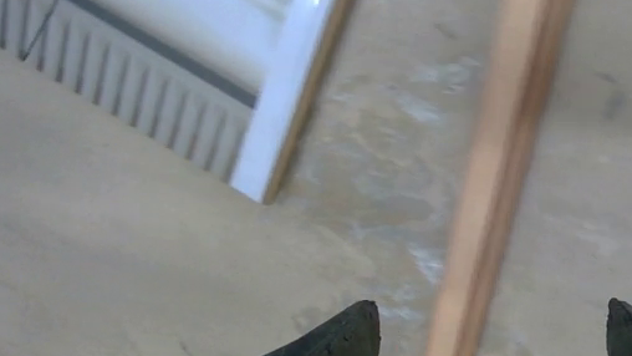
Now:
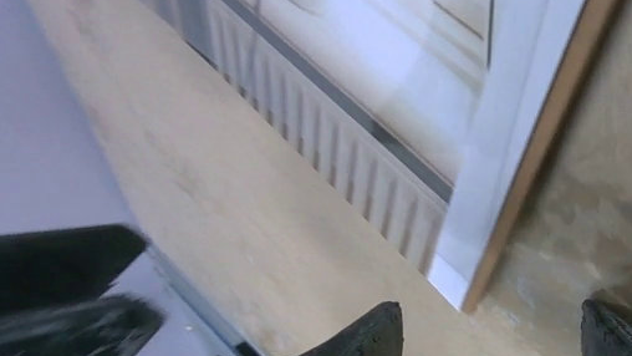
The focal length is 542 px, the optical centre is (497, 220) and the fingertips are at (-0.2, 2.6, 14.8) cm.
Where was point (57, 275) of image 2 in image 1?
out of view
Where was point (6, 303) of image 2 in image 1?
out of view
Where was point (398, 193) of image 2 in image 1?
[188, 104]
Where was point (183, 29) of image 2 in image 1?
out of view
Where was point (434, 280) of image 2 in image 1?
[236, 183]
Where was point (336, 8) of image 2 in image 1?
out of view
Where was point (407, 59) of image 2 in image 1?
[223, 5]
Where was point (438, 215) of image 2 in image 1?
[241, 120]
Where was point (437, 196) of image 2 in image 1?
[241, 104]
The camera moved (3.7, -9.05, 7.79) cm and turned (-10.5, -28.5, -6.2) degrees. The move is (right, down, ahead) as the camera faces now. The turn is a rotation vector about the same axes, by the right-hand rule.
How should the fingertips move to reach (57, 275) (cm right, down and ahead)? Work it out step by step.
In image 1: out of view, so can't triangulate
Depth ~ 18.9 cm
Right of the camera ~ -15.6 cm
Down from the camera ~ 2.0 cm
Offset = (right, down, depth) - fingertips = (-15.6, 2.0, 18.9) - (-0.2, 2.6, 14.8) = (-15.4, -0.6, 4.1) cm
Is that point where the fingertips would close? no
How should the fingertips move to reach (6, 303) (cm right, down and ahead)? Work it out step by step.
In image 1: out of view, so can't triangulate
Depth ~ 18.2 cm
Right of the camera ~ -16.7 cm
Down from the camera ~ 2.8 cm
Offset = (right, down, depth) - fingertips = (-16.7, 2.8, 18.2) - (-0.2, 2.6, 14.8) = (-16.5, 0.2, 3.4) cm
Is that point where the fingertips would close? no
